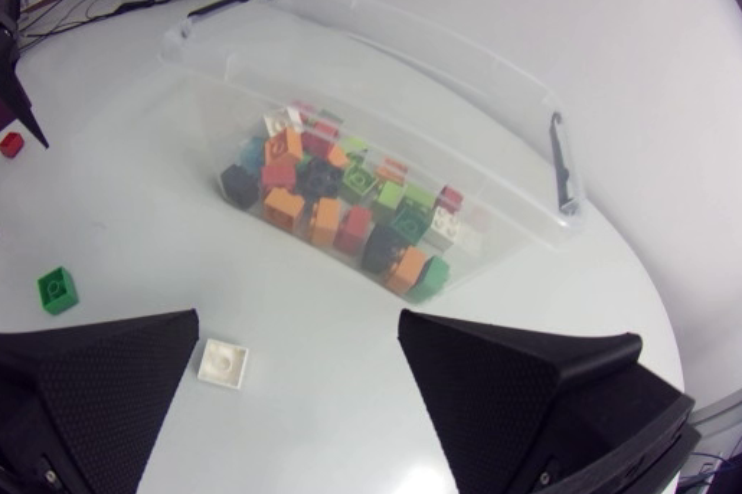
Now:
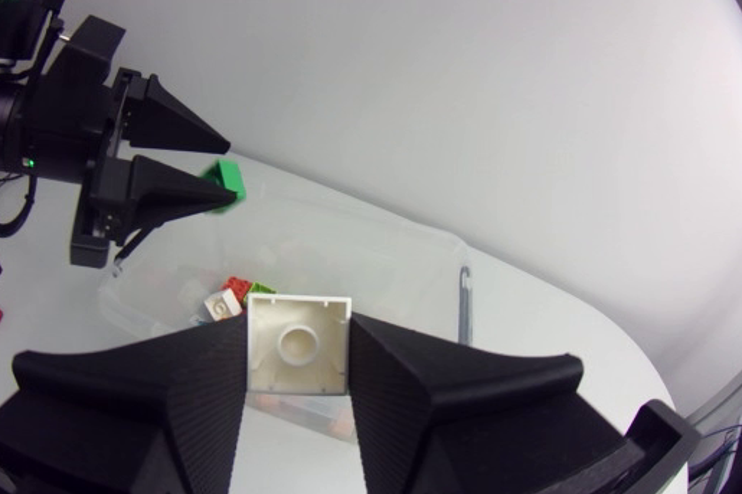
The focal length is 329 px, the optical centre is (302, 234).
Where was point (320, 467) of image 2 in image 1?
[368, 323]
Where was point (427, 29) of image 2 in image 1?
out of view
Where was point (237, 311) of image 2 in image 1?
[300, 128]
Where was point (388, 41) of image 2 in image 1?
out of view
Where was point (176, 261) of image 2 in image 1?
[246, 53]
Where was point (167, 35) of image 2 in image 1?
out of view
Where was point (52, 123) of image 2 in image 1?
out of view
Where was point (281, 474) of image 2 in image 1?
[322, 325]
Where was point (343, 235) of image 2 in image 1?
[433, 59]
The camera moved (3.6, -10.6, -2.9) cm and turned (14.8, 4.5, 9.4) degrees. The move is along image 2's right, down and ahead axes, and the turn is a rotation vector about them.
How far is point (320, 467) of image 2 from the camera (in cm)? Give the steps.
Match in image 1: (368, 323)
Lens distortion: too large to triangulate
Depth by eye ≈ 27.7 cm
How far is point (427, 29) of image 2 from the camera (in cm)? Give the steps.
Match in image 1: out of view, so can't triangulate
Depth by eye ≈ 39.3 cm
